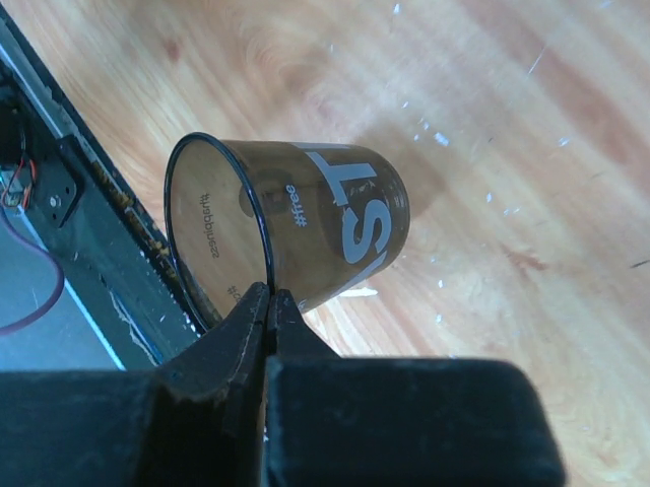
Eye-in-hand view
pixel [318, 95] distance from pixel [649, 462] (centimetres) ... 25.5
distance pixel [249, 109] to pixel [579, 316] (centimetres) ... 22.1
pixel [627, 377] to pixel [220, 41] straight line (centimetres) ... 29.6
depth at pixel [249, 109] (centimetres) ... 28.1
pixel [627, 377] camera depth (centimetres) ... 22.1
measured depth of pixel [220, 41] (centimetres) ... 27.8
